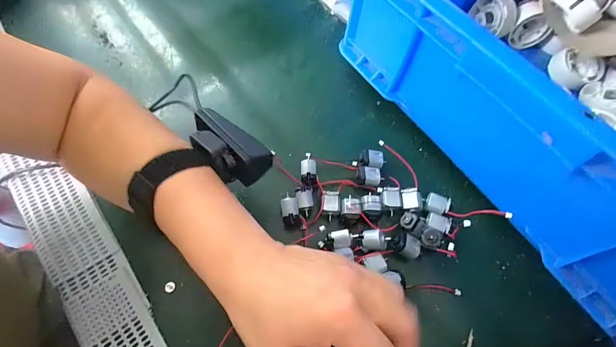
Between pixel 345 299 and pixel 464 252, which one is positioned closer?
pixel 345 299

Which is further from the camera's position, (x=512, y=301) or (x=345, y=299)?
(x=512, y=301)

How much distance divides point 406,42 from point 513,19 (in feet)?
0.700

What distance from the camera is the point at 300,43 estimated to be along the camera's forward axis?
42.2 cm

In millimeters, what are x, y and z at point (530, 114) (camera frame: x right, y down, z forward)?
(154, -41, 223)

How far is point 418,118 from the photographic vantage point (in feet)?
1.136

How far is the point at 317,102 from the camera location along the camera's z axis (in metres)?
0.385

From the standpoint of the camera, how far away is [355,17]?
1.174 ft

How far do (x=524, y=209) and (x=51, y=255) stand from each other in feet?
1.345

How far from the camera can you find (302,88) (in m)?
0.392

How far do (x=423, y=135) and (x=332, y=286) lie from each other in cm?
24.3

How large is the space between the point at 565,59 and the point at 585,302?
300 mm

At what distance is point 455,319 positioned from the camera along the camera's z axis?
27.9 centimetres

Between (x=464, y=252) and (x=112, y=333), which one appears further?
(x=464, y=252)

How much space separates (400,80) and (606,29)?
27.9cm

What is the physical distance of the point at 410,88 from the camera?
333 mm

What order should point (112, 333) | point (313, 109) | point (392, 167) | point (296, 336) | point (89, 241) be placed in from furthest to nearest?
point (313, 109), point (392, 167), point (89, 241), point (112, 333), point (296, 336)

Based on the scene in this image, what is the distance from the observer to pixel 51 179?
301 mm

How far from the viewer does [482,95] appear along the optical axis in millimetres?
275

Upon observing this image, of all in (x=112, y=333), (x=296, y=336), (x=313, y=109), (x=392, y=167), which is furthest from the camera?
(x=313, y=109)

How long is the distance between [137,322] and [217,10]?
39.9cm

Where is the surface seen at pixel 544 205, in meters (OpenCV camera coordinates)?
(0.196, 0.026, 0.268)

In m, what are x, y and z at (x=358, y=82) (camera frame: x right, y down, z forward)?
(0.062, -0.111, 0.394)
